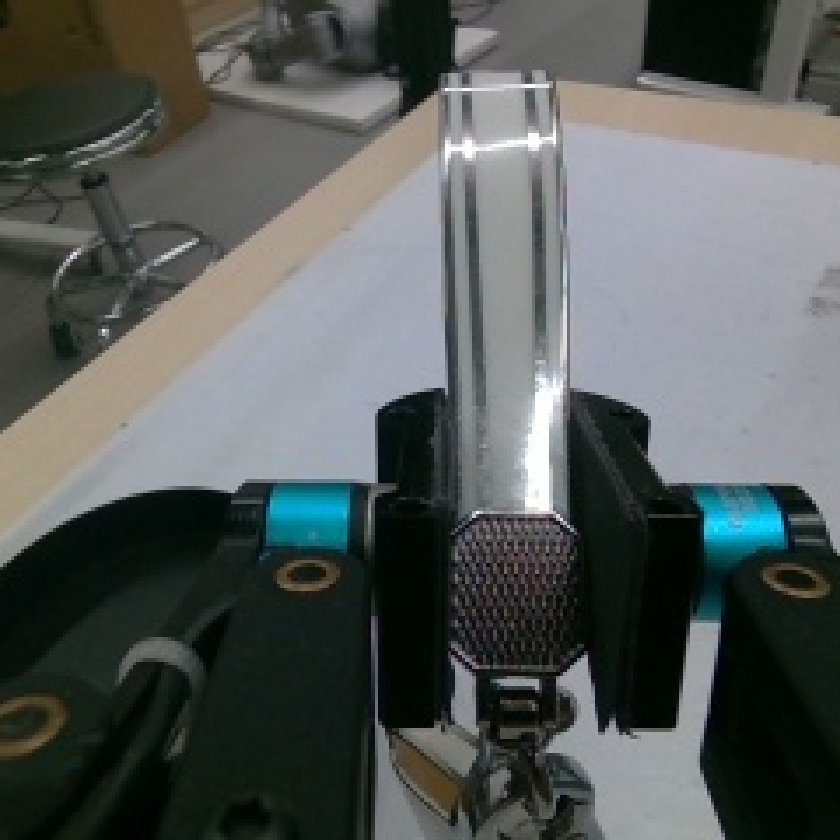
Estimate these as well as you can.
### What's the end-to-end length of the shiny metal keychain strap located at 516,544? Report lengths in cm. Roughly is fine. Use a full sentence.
From one end to the other, the shiny metal keychain strap located at 516,544 is roughly 7 centimetres.

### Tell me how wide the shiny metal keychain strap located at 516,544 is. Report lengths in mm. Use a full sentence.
Measured across, the shiny metal keychain strap located at 516,544 comes to 13 millimetres.

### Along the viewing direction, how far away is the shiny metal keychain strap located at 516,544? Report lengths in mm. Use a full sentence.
The shiny metal keychain strap located at 516,544 sits 85 millimetres from the camera.

